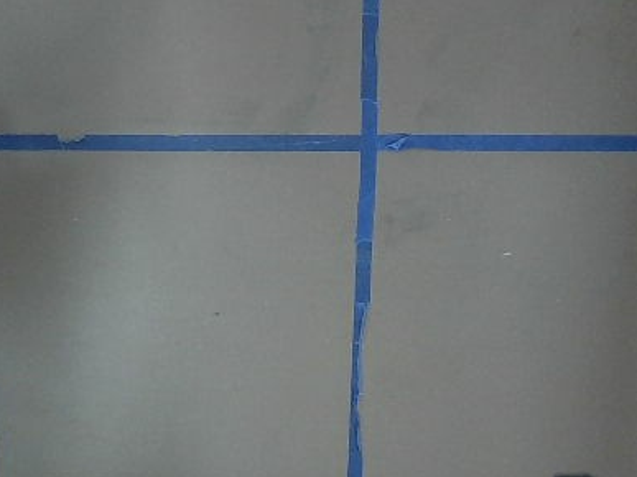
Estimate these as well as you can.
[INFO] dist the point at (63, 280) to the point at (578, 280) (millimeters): 326
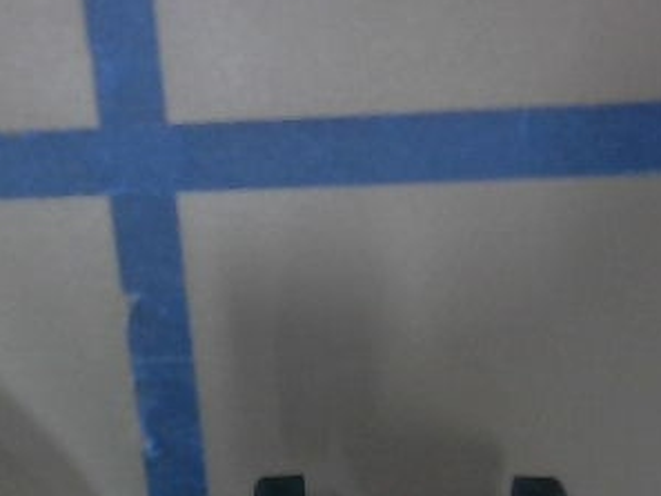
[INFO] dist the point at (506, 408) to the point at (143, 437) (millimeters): 55
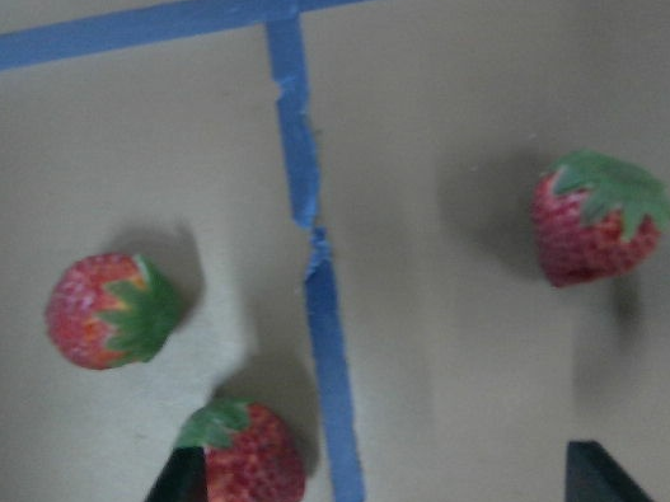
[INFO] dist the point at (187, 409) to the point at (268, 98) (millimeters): 94
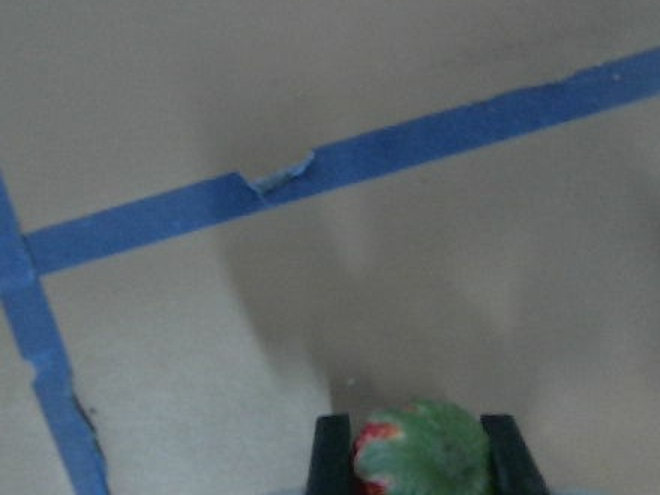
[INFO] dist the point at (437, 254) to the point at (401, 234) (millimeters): 9
